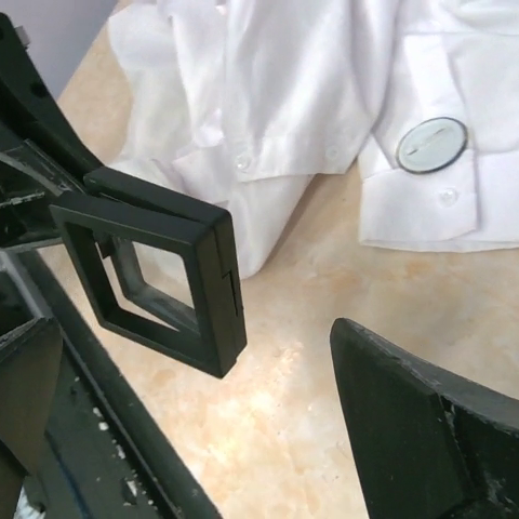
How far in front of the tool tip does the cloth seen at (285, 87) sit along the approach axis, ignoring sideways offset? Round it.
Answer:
That'd be 9 inches.
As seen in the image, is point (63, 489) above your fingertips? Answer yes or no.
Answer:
No.
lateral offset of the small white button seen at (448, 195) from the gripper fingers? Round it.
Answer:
I'd say 6 inches to the right.
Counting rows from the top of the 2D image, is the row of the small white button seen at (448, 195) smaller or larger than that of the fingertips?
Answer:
The row number is smaller for the small white button seen at (448, 195).
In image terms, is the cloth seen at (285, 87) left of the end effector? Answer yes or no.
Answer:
no
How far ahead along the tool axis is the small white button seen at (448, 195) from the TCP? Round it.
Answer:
Looks like 5 inches.
